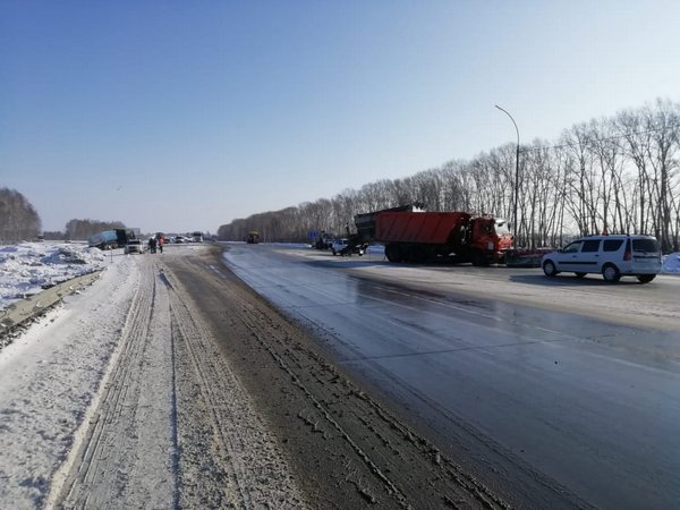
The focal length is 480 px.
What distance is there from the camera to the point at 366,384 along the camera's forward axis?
595 centimetres

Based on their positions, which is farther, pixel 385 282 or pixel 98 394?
pixel 385 282

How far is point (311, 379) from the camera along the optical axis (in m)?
6.24

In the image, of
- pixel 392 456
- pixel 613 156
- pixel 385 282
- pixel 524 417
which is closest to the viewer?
pixel 392 456

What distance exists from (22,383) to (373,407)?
4.29m

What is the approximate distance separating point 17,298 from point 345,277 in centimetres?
1268

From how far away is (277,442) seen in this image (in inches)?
168

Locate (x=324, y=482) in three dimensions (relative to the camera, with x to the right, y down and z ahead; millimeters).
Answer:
(-115, 1705, 3590)

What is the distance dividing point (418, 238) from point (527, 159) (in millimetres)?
51150

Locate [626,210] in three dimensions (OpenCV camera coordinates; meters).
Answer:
(37.37, -5.85, 62.47)

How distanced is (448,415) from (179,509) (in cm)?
275

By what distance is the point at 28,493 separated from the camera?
3.35 m

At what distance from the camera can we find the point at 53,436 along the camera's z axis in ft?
14.1

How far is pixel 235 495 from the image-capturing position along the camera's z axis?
3363mm

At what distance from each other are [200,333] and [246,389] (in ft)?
12.2

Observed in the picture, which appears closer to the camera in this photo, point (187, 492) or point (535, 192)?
point (187, 492)

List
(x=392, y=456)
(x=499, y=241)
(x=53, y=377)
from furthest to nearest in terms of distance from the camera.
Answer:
1. (x=499, y=241)
2. (x=53, y=377)
3. (x=392, y=456)

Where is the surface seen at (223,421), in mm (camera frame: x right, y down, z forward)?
(-1149, 1642, 4730)

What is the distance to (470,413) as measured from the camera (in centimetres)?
491

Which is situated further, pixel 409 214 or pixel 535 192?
pixel 535 192

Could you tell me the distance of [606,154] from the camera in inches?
2483

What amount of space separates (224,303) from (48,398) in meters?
8.38

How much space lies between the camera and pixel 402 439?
4332 mm
